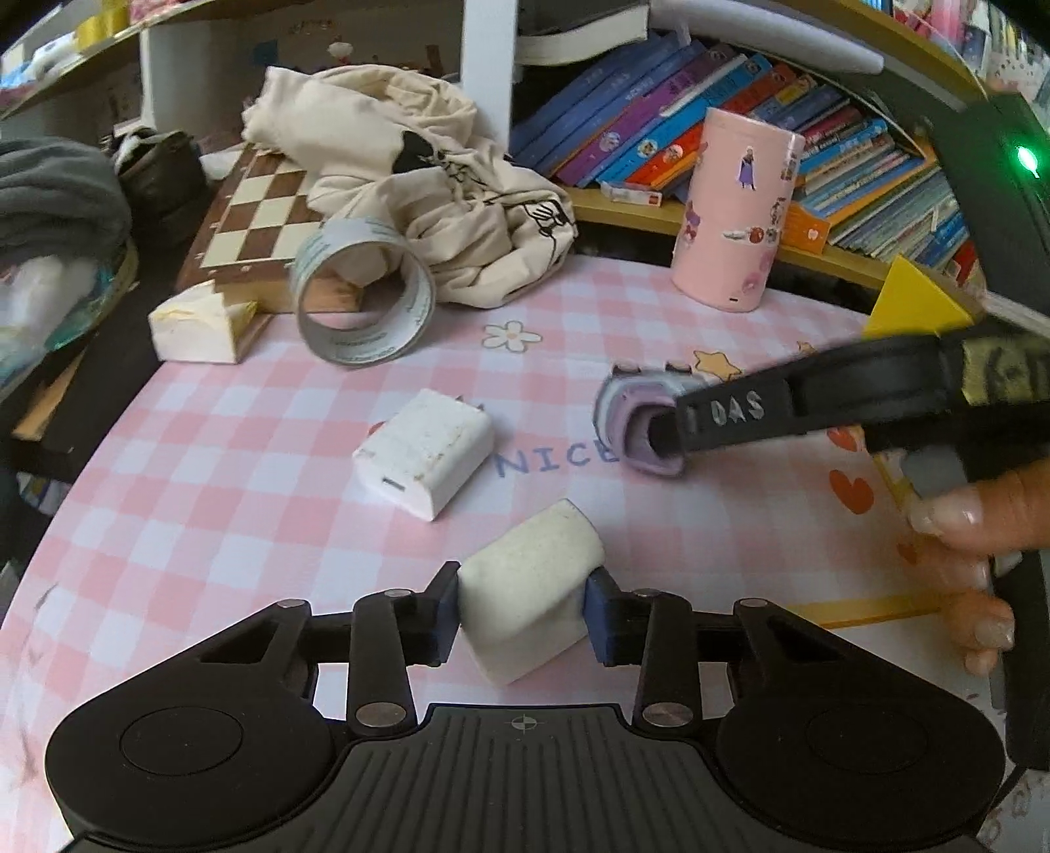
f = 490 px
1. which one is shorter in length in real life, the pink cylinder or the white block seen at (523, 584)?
The white block.
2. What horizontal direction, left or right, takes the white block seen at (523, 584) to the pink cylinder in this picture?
Right.
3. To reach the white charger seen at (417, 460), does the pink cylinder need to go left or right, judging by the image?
Left.
